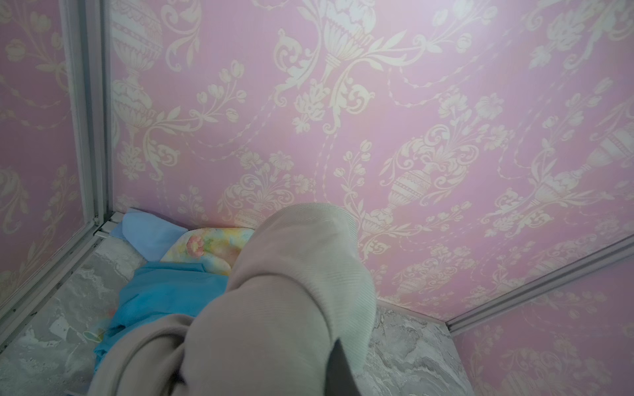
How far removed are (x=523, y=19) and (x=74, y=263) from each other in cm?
86.3

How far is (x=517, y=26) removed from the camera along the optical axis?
1.070ft

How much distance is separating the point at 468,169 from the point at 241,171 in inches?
19.00

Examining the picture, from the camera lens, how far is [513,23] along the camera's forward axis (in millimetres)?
324

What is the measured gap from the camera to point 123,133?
431 mm

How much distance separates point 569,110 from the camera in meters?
0.395

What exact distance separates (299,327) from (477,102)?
1.541ft

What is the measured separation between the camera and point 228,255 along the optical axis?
0.532 m

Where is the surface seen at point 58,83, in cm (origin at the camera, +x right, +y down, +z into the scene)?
(-37.5, -15.2, 32.5)

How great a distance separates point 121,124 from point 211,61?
0.223 m

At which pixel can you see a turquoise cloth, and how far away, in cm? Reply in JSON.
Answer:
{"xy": [164, 291], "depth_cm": 39.2}

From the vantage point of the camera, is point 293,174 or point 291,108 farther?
point 293,174

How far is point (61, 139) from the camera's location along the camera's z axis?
37.0cm

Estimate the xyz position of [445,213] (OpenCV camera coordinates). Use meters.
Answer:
(0.319, 0.043, 0.544)

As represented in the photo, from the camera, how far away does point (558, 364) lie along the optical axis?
2.056ft

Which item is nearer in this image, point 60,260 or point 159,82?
point 159,82

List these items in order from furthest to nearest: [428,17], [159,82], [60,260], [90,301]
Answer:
[60,260] > [90,301] > [159,82] > [428,17]

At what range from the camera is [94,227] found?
1.680ft

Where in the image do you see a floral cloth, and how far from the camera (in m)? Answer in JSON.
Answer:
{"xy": [209, 243], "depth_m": 0.508}
